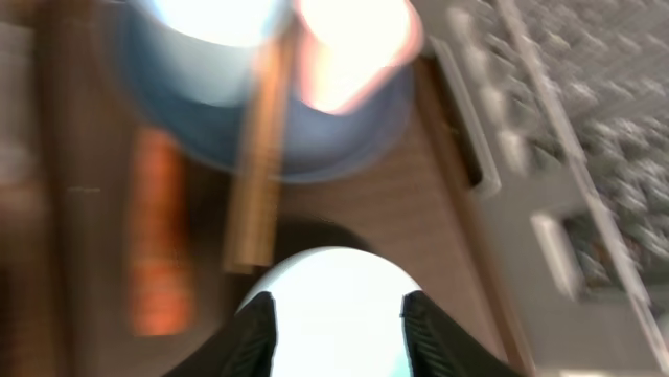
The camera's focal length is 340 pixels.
Query: If you stretched a string from the point at [6, 261] straight to the point at [348, 86], how long would it be?
Result: 22.6 cm
Query: 50 cm: is the point at [582, 278] farther than that from the camera?
Result: no
Query: The point at [385, 237] — depth?
Result: 26.9 cm
Query: How far does the camera sit from the point at [39, 222]?
Result: 19.7 cm
